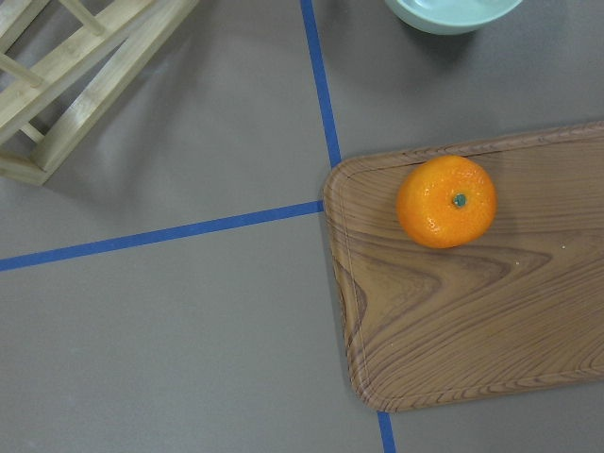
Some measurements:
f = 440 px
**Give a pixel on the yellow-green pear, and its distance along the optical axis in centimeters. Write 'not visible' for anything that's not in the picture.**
not visible

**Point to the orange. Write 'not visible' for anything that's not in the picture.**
(446,200)

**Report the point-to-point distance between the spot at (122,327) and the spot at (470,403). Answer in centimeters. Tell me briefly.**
Approximately 30.5cm.

